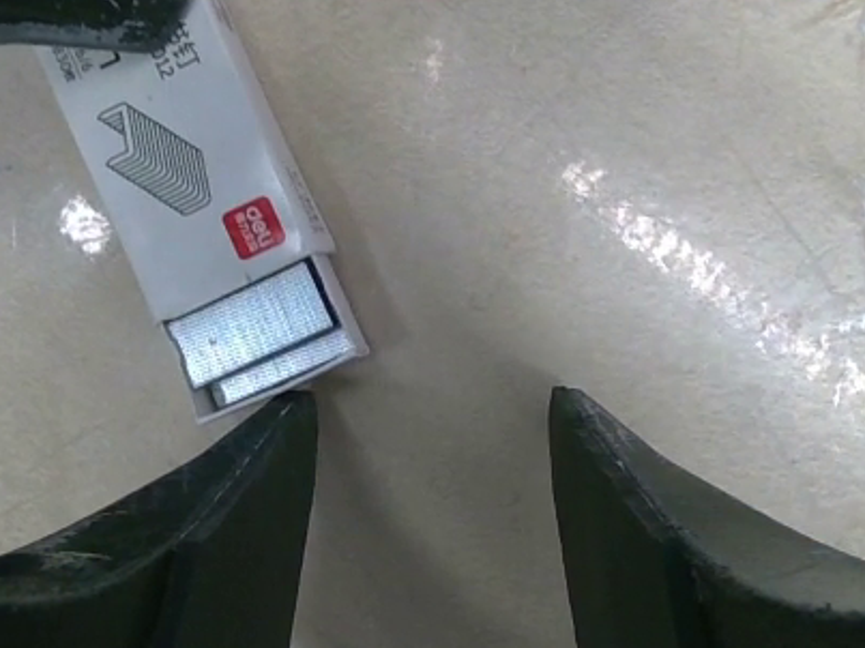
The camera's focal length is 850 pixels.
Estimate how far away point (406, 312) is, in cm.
15.3
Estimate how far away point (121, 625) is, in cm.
6.1
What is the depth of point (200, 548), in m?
0.081
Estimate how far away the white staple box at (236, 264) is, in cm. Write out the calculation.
Real span ≈ 6.0 cm
Edge pixels: (143, 57), (292, 388)
Apparent span = √((292 - 143)² + (388 - 57)²) = 363 px
Depth = focal length × real span / apparent span = 850 × 6.0 / 363 = 14.0 cm
